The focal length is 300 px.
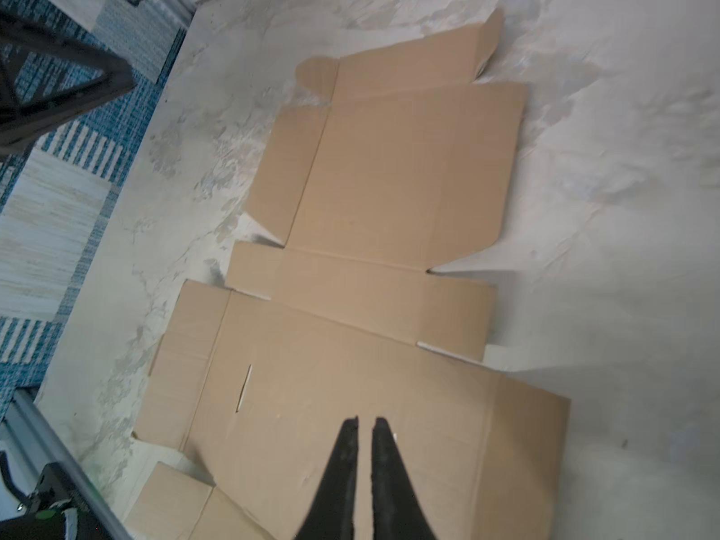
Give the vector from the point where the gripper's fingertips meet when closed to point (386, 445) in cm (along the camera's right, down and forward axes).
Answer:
(0.7, -0.6, -1.5)

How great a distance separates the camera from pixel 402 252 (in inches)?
9.25

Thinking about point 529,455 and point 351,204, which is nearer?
point 529,455

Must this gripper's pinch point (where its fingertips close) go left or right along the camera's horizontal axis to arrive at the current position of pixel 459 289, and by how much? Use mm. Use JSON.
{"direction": "right", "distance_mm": 67}

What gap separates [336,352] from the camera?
0.791 feet

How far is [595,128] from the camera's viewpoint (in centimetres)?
19.2

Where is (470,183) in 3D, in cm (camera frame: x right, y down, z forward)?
(8.2, -6.0, 22.2)

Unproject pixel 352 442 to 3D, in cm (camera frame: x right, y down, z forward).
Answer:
(-0.2, 4.3, 8.2)

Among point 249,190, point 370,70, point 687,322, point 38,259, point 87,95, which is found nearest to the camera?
point 687,322

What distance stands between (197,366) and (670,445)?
0.355 m

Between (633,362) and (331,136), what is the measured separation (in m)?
0.286

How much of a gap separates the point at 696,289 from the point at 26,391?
0.843 meters

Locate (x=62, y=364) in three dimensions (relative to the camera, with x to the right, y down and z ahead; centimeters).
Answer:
(-44.5, 13.2, 46.2)

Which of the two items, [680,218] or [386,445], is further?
[680,218]

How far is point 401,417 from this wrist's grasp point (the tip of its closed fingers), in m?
0.121

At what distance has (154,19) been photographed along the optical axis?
1.978 ft

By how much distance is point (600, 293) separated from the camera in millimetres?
169

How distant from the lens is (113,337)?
16.18 inches

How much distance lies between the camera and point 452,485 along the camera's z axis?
18.1 cm

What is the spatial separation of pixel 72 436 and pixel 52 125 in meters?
0.399

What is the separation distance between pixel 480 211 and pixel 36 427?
0.653 m

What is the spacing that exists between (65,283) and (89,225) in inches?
4.11

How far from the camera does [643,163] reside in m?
0.174

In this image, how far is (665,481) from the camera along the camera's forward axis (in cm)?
14.0

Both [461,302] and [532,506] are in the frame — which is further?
[461,302]

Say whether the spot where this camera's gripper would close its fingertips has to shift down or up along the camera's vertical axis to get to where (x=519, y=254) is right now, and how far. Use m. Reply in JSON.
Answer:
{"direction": "up", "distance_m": 0.059}

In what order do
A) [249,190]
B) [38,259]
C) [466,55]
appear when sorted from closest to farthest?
[466,55] → [249,190] → [38,259]
